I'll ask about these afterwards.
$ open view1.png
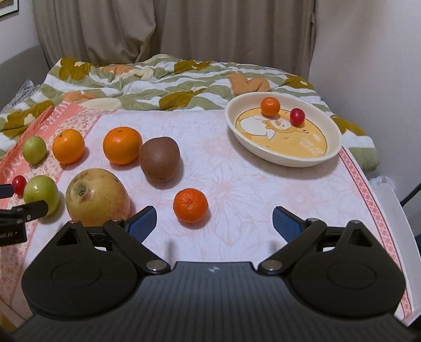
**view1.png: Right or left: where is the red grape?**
Right.

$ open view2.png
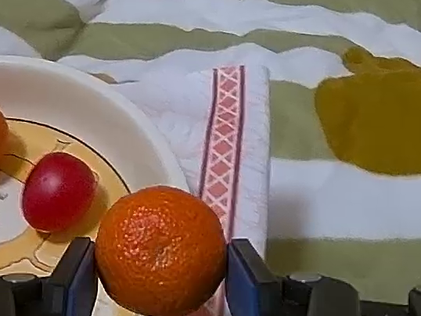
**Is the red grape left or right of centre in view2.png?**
Left.

